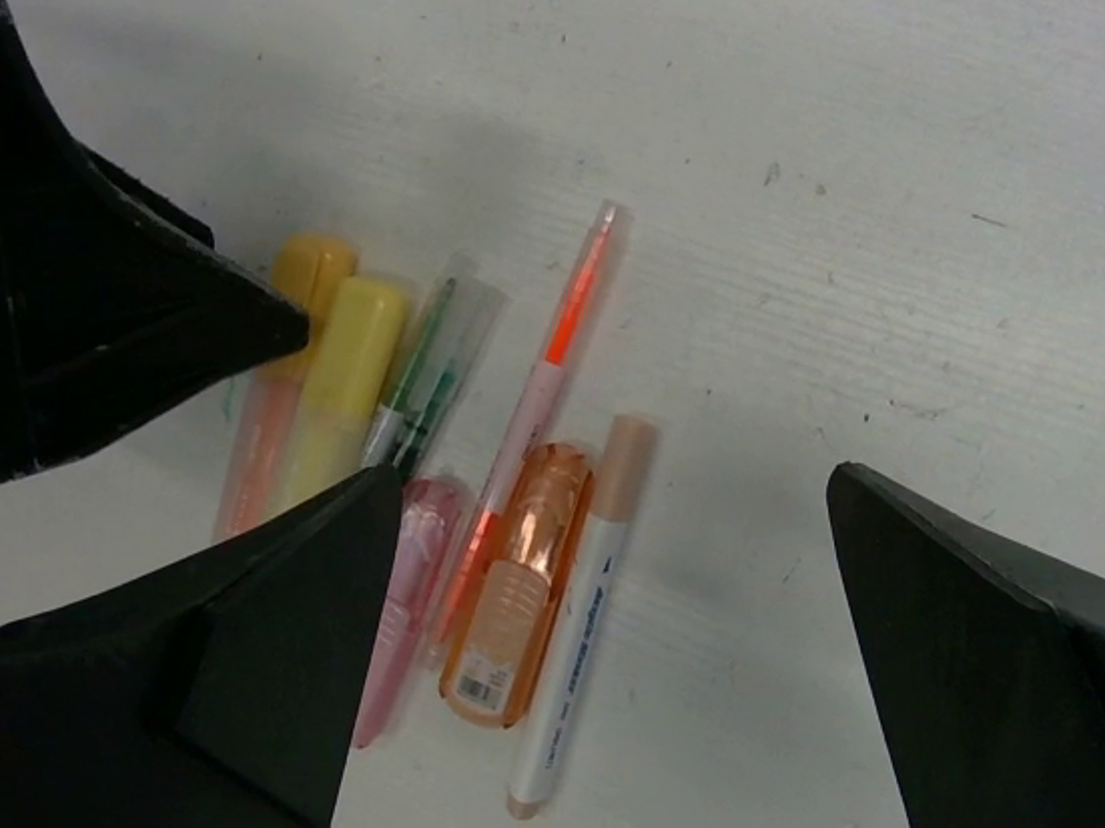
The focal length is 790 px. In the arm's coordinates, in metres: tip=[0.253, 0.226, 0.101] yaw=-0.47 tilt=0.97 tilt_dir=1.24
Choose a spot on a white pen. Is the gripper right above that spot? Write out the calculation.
White pen: pixel (628, 452)
Spot straight below the gripper: (674, 442)
Offset right in the image ≈ -0.013 m
Offset up in the image ≈ -0.003 m
Image right, in the arm's axes = (cos(yaw), sin(yaw)) = (cos(-0.47), sin(-0.47)) = (0.892, -0.453)
Image up, in the arm's axes = (-sin(yaw), cos(yaw)) = (0.453, 0.892)
Move = offset right · image right + offset up · image up = -0.013 · (0.892, -0.453) + (-0.003) · (0.453, 0.892) = (-0.013, 0.003) m
Target = tip + move = (0.253, 0.226) + (-0.013, 0.003) = (0.240, 0.229) m
Distance to move = √((-0.013)² + 0.003²) = 0.013 m
Lined up (within 0.02 m)? 0.013 < 0.02, so yes
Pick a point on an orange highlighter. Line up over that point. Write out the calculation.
Orange highlighter: pixel (494, 666)
Spot straight below the gripper: (674, 442)
Offset right in the image ≈ -0.051 m
Offset up in the image ≈ -0.065 m
Image right, in the arm's axes = (cos(yaw), sin(yaw)) = (cos(-0.47), sin(-0.47)) = (0.892, -0.453)
Image up, in the arm's axes = (-sin(yaw), cos(yaw)) = (0.453, 0.892)
Move = offset right · image right + offset up · image up = -0.051 · (0.892, -0.453) + (-0.065) · (0.453, 0.892) = (-0.075, -0.035) m
Target = tip + move = (0.253, 0.226) + (-0.075, -0.035) = (0.178, 0.191) m
Distance to move = √((-0.075)² + (-0.035)²) = 0.083 m
Lined up already (within 0.02 m)? 0.083 ≥ 0.02, so no
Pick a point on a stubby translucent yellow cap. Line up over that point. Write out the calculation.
Stubby translucent yellow cap: pixel (370, 311)
Spot straight below the gripper: (674, 442)
Offset right in the image ≈ -0.089 m
Offset up in the image ≈ 0.039 m
Image right, in the arm's axes = (cos(yaw), sin(yaw)) = (cos(-0.47), sin(-0.47)) = (0.892, -0.453)
Image up, in the arm's axes = (-sin(yaw), cos(yaw)) = (0.453, 0.892)
Move = offset right · image right + offset up · image up = -0.089 · (0.892, -0.453) + 0.039 · (0.453, 0.892) = (-0.062, 0.075) m
Target = tip + move = (0.253, 0.226) + (-0.062, 0.075) = (0.191, 0.301) m
Distance to move = √((-0.062)² + 0.075²) = 0.097 m
Lined up already (within 0.02 m)? 0.097 ≥ 0.02, so no
